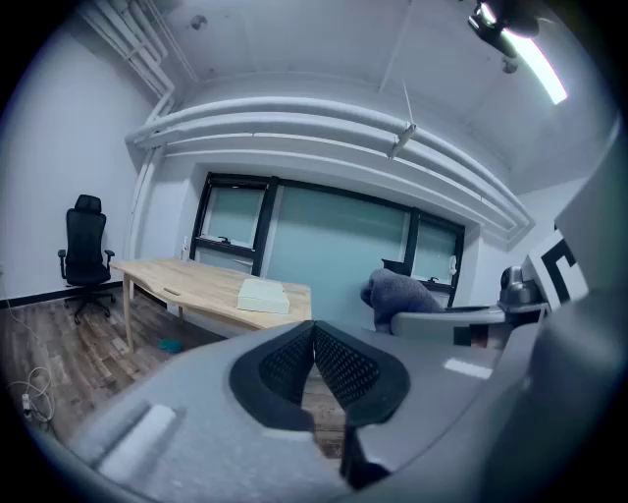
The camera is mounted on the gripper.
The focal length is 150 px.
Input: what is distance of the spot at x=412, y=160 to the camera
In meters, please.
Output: 1.070m.
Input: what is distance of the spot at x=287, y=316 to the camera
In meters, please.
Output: 0.657m.
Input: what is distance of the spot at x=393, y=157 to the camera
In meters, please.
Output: 1.102m.
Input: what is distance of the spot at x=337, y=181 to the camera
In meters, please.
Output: 1.428m.
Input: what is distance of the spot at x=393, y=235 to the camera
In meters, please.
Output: 1.642m.
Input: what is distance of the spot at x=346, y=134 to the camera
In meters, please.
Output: 0.993m.
